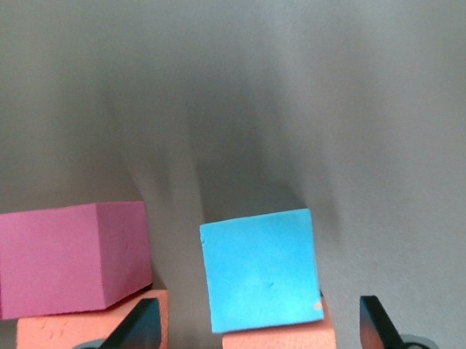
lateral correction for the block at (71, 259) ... left
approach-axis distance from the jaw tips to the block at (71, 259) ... 1.0 inches
